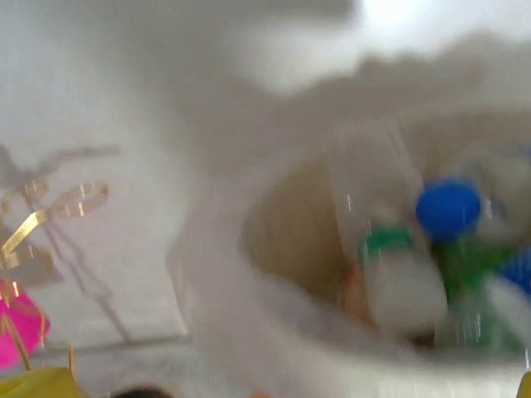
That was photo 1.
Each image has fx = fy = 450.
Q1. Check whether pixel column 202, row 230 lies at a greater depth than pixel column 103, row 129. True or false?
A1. false

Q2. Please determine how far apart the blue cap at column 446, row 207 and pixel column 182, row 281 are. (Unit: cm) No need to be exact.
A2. 15 centimetres

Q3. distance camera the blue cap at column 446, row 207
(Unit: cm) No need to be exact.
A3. 23 centimetres

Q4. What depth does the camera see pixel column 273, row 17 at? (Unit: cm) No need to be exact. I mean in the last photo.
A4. 42 centimetres

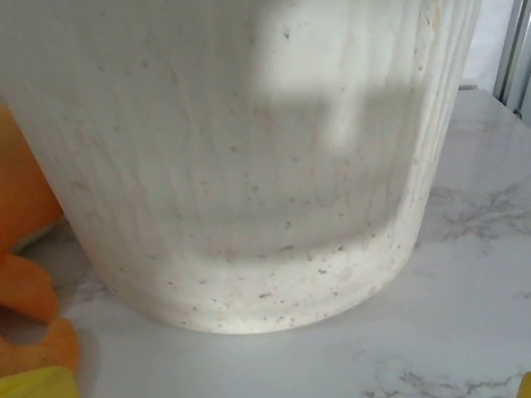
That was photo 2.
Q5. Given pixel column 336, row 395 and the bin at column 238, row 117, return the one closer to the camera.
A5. the bin at column 238, row 117

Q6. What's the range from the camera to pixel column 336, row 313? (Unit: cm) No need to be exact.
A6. 23 centimetres

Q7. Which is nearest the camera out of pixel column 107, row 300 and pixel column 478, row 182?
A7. pixel column 107, row 300

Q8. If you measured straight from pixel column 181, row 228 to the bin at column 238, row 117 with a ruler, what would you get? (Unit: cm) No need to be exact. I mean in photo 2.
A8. 6 centimetres

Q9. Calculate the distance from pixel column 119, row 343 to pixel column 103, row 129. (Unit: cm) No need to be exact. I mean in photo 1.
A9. 36 centimetres

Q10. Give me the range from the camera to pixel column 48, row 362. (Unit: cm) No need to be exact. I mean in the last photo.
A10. 20 centimetres

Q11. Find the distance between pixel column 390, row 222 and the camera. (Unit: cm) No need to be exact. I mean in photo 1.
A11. 26 centimetres

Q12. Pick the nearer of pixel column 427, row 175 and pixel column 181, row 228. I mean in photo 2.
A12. pixel column 181, row 228

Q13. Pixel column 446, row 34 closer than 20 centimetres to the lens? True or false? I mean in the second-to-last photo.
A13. false

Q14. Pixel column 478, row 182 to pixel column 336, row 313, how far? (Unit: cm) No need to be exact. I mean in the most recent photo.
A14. 17 centimetres

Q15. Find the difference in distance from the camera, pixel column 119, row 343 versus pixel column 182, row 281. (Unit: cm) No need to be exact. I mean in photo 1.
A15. 45 centimetres

